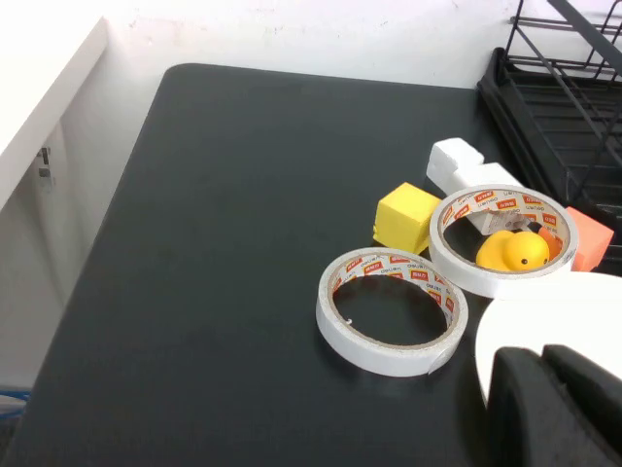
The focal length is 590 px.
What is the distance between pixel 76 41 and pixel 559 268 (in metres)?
0.56

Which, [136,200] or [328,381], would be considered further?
[136,200]

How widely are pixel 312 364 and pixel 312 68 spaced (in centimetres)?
43.7

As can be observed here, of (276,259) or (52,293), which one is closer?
(276,259)

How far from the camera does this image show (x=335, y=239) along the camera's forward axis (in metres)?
0.45

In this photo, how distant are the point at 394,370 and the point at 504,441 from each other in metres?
0.26

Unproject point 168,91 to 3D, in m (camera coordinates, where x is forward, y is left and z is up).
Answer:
(0.619, 0.145, 0.156)

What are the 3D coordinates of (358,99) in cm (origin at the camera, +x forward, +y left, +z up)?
(64.2, -5.6, 15.4)

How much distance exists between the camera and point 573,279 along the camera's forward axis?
1.347 feet

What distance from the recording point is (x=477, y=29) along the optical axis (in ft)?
2.18

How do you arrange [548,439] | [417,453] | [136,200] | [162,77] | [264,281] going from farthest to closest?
[162,77], [136,200], [264,281], [417,453], [548,439]

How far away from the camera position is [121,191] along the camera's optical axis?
47.8 cm

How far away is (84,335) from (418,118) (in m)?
0.41

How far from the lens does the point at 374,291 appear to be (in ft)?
1.35

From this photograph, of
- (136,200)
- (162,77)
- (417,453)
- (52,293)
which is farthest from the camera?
(52,293)

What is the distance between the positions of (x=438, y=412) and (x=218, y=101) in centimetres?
40.2

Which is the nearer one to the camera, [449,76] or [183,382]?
[183,382]

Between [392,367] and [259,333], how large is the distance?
8.6 centimetres

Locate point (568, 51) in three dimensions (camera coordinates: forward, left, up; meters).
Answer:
(0.681, -0.301, 0.219)

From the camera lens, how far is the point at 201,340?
0.36 metres

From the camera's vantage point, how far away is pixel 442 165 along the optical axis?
20.11 inches

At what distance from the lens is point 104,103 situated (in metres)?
0.72

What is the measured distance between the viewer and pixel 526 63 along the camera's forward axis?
67.9cm
